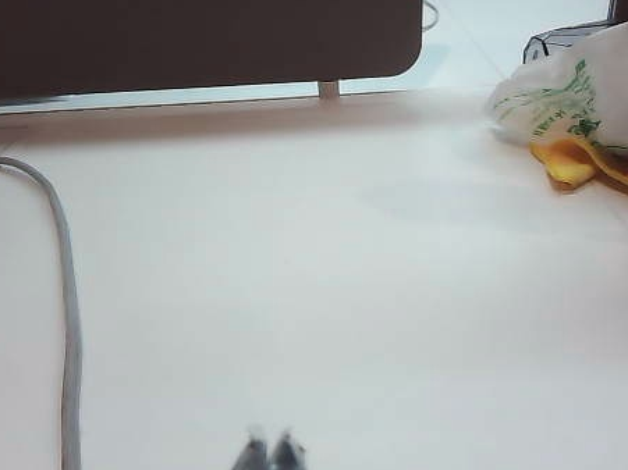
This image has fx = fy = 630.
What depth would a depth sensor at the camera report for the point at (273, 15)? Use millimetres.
approximately 622 millimetres
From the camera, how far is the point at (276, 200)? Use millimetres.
approximately 495 millimetres
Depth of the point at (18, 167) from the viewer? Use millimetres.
approximately 585 millimetres
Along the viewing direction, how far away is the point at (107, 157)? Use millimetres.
approximately 593 millimetres
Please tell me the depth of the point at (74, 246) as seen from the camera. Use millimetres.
approximately 459 millimetres
